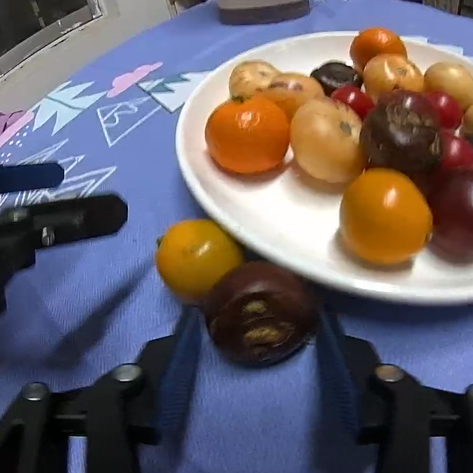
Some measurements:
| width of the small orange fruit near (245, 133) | 4.4 cm. |
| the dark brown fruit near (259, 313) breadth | 3.9 cm. |
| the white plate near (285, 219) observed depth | 15.7 cm. |
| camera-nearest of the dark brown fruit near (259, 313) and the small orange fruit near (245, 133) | The dark brown fruit. |
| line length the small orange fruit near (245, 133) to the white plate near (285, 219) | 4.8 cm. |
